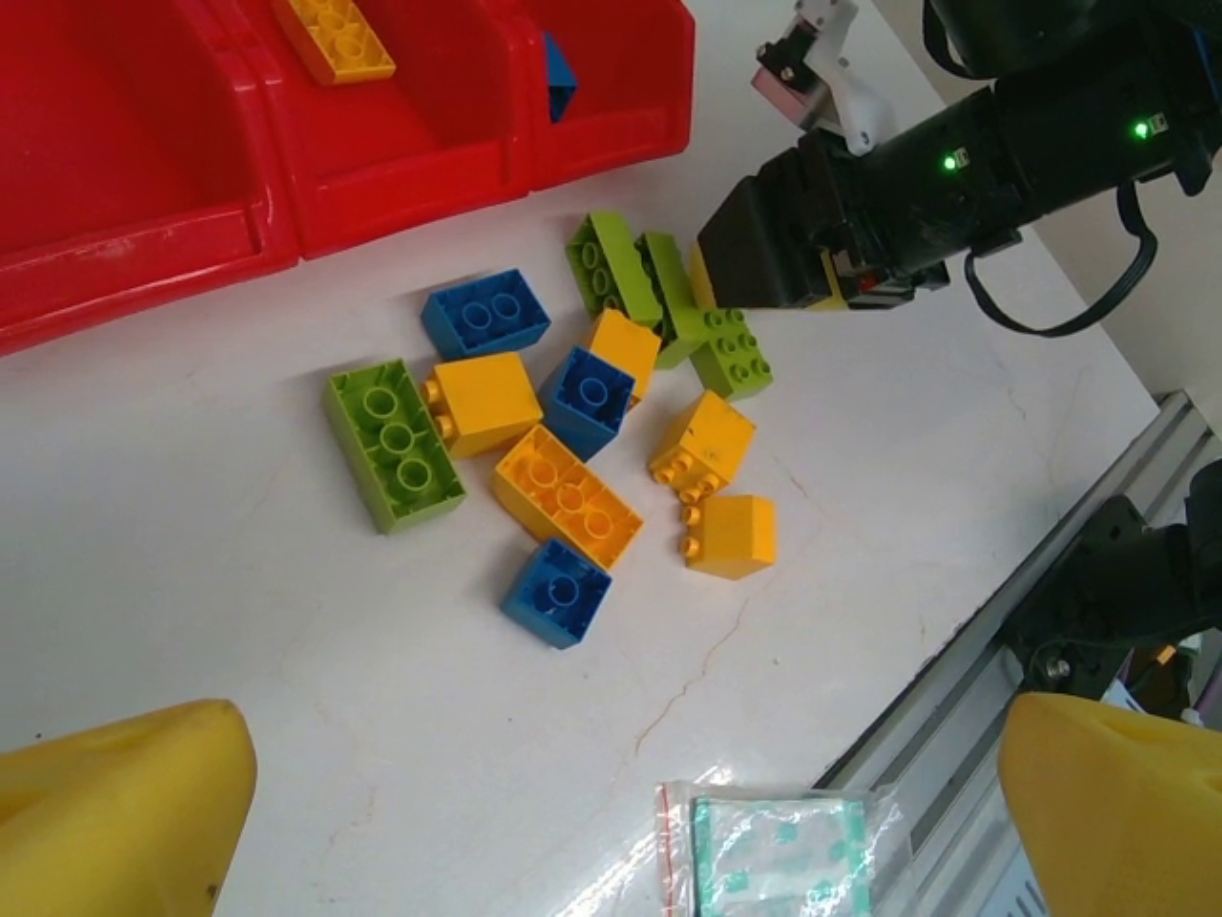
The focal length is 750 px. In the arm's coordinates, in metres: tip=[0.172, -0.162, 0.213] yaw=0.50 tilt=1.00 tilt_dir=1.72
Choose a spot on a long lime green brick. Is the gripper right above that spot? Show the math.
Long lime green brick: pixel (384, 428)
Where the gripper would land: (350, 798)
Error right in the image ≈ -0.010 m (measured parallel to the ground, though from here the point appears right of the landing spot)
Error up in the image ≈ 0.131 m
Image right, in the arm's axes = (cos(yaw), sin(yaw)) = (cos(0.50), sin(0.50)) = (0.878, 0.479)
Image up, in the arm's axes = (-sin(yaw), cos(yaw)) = (-0.479, 0.878)
Move = error right × image right + error up × image up = -0.010 × (0.878, 0.479) + 0.131 × (-0.479, 0.878) = (-0.072, 0.110) m
Goal = tip + move = (0.172, -0.162) + (-0.072, 0.110) = (0.100, -0.052) m
Distance to move = √((-0.072)² + 0.110²) = 0.131 m
Lined up (within 0.02 m)? 0.131 ≥ 0.02, so no
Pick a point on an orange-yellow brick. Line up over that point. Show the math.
Orange-yellow brick: pixel (548, 491)
Where the gripper would land: (350, 798)
Error right in the image ≈ 0.062 m
Error up in the image ≈ 0.120 m
Image right, in the arm's axes = (cos(yaw), sin(yaw)) = (cos(0.50), sin(0.50)) = (0.878, 0.479)
Image up, in the arm's axes = (-sin(yaw), cos(yaw)) = (-0.479, 0.878)
Move = error right × image right + error up × image up = 0.062 × (0.878, 0.479) + 0.120 × (-0.479, 0.878) = (-0.003, 0.135) m
Goal = tip + move = (0.172, -0.162) + (-0.003, 0.135) = (0.169, -0.027) m
Distance to move = √((-0.003)² + 0.135²) = 0.135 m
Lined up before moving (within 0.02 m)? 0.135 ≥ 0.02, so no
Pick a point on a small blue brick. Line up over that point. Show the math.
Small blue brick: pixel (485, 316)
Where the gripper would land: (350, 798)
Error right in the image ≈ 0.027 m
Error up in the image ≈ 0.196 m
Image right, in the arm's axes = (cos(yaw), sin(yaw)) = (cos(0.50), sin(0.50)) = (0.878, 0.479)
Image up, in the arm's axes = (-sin(yaw), cos(yaw)) = (-0.479, 0.878)
Move = error right × image right + error up × image up = 0.027 × (0.878, 0.479) + 0.196 × (-0.479, 0.878) = (-0.070, 0.185) m
Goal = tip + move = (0.172, -0.162) + (-0.070, 0.185) = (0.102, 0.023) m
Distance to move = √((-0.070)² + 0.185²) = 0.198 m
Lined up before moving (within 0.02 m)? 0.198 ≥ 0.02, so no
